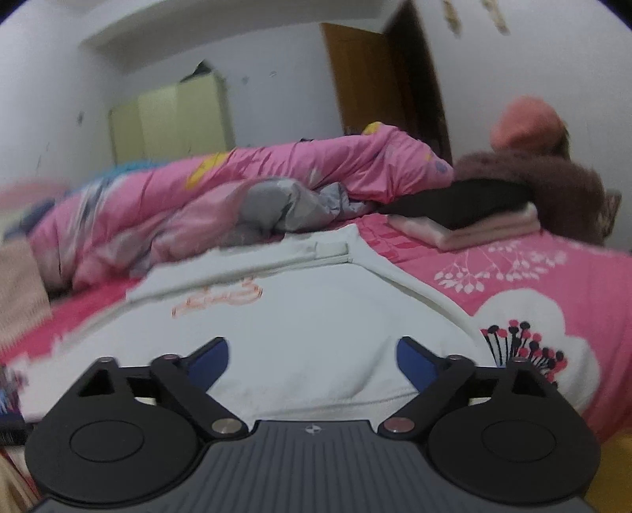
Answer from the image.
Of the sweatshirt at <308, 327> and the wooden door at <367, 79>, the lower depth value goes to the sweatshirt.
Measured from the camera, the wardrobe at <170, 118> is 2.0 metres away.
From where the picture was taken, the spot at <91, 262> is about 0.6 metres away.
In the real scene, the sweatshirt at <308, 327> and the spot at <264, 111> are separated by 2.7 metres, point to point.
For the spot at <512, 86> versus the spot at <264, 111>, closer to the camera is the spot at <512, 86>.
